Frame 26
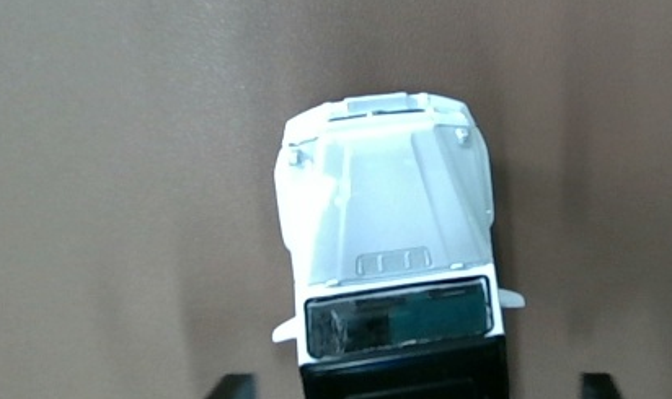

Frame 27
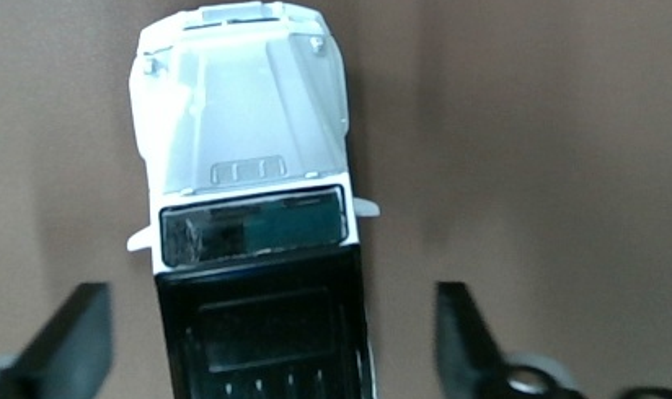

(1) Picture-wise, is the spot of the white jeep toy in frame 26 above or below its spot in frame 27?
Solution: below
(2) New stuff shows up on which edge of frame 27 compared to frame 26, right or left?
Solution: right
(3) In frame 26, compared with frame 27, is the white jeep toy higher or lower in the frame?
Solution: lower
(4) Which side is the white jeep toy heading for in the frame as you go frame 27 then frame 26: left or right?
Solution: right
